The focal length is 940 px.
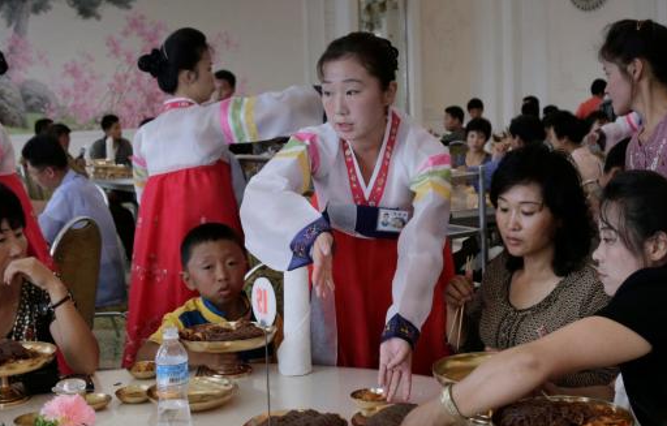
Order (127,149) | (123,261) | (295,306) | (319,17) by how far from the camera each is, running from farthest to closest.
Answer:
(319,17) → (127,149) → (123,261) → (295,306)

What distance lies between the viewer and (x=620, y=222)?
2.00m

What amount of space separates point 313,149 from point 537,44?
428 inches

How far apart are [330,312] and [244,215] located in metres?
0.37

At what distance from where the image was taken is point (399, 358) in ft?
7.42

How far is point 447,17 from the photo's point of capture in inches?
506

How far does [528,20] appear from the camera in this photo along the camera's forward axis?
13.1 meters

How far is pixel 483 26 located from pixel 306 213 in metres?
11.2

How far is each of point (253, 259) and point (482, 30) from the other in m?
9.65

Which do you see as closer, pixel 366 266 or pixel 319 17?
pixel 366 266

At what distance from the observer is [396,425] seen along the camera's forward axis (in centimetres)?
193

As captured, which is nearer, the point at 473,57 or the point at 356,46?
the point at 356,46

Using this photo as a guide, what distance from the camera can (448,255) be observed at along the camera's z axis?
3020 millimetres

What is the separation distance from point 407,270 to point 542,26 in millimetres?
11088

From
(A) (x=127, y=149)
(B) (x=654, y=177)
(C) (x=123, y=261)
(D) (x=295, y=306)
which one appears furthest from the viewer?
(A) (x=127, y=149)

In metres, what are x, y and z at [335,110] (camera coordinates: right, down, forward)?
(0.01, -0.29, 2.61)

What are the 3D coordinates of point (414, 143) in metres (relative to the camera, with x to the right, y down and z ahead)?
(0.23, -0.20, 2.68)

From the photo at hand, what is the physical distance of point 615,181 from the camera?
2.05m

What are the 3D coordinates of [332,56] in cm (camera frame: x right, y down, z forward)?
(0, -44, 262)

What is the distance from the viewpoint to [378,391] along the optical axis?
222cm

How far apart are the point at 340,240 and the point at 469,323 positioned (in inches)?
19.8

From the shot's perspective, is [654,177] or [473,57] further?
[473,57]

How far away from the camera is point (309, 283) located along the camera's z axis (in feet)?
8.55
